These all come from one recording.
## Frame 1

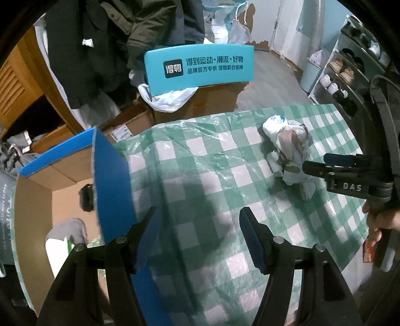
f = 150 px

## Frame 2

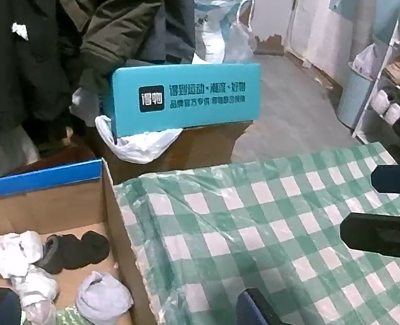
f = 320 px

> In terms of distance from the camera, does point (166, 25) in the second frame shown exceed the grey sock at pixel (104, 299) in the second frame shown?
Yes
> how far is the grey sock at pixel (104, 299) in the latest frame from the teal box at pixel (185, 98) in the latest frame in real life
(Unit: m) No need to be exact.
0.45 meters
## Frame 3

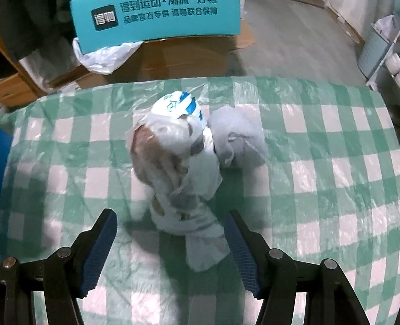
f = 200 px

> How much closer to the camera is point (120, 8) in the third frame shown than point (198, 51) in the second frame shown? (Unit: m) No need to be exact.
0.39 meters
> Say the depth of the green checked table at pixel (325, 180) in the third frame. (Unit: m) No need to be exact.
0.20 meters
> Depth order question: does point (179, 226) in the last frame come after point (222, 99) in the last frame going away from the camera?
No
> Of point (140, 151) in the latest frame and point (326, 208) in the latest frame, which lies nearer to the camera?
Point (140, 151) in the latest frame
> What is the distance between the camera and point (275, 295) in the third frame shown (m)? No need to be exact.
0.05 meters
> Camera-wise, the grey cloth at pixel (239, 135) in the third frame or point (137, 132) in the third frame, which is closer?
Point (137, 132) in the third frame
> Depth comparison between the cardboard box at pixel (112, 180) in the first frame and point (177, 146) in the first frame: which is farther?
Point (177, 146) in the first frame
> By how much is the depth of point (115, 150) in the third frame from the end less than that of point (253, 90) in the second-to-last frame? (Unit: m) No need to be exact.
0.51 meters
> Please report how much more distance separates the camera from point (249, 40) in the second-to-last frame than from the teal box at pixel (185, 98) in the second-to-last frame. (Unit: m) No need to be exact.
0.10 meters
